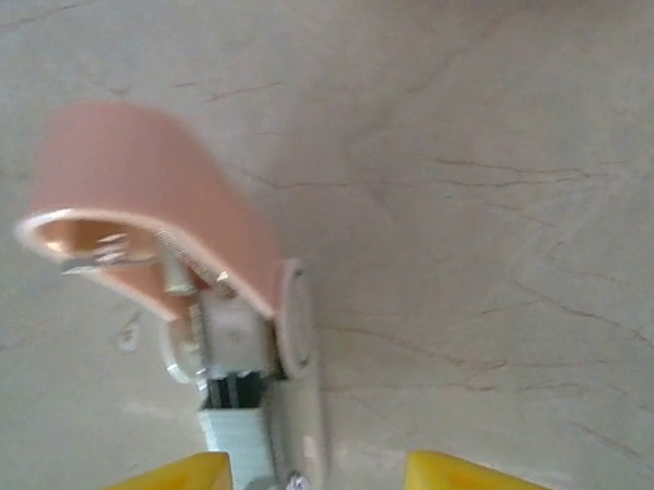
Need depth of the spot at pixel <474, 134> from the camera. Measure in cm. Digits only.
12.8

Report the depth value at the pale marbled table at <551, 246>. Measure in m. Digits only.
0.128

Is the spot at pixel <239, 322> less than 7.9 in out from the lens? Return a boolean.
True

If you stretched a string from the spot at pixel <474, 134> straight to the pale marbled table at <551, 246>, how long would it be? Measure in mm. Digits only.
29

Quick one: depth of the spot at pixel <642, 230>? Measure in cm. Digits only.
12.5

